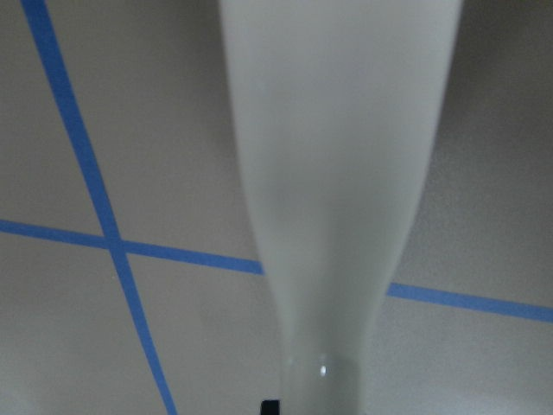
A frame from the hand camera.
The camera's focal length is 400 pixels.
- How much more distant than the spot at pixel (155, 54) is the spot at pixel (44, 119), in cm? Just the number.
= 2.9
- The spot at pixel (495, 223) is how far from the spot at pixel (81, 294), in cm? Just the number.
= 24.2
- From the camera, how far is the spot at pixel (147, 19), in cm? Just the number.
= 13.5
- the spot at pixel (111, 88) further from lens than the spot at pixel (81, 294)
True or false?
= false
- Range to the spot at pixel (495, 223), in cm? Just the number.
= 16.1
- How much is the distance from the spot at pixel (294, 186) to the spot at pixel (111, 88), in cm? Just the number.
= 8.1
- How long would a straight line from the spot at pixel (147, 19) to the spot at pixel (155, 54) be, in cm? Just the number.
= 1.2
